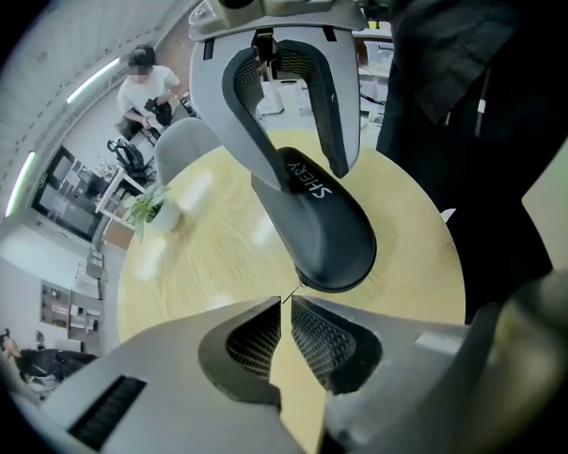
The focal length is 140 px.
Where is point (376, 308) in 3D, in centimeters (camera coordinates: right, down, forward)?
(8.9, 7.9, 11.1)

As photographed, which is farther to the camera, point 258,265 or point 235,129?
point 258,265

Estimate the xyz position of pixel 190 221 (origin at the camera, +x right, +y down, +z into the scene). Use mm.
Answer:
(-165, -10, 226)

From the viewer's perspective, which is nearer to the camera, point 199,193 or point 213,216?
point 213,216

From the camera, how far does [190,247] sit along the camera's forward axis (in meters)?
0.200

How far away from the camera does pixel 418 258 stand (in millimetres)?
116

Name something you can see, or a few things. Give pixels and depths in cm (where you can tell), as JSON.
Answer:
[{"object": "round table", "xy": [213, 256], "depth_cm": 18.1}, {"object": "potted plant", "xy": [153, 208]}, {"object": "glasses case", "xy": [322, 226]}]

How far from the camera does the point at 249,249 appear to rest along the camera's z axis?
0.562ft

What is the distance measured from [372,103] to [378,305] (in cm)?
208.2

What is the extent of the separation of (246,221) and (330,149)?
140mm

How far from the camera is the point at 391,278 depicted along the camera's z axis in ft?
0.385

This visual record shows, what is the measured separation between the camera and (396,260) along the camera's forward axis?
0.403 ft

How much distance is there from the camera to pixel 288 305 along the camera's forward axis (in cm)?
13.2

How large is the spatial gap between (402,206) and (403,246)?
54mm

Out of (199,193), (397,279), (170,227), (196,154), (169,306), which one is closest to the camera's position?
(397,279)

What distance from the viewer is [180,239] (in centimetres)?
21.5

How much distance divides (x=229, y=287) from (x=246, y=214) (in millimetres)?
98

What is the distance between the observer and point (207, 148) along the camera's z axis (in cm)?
60.0
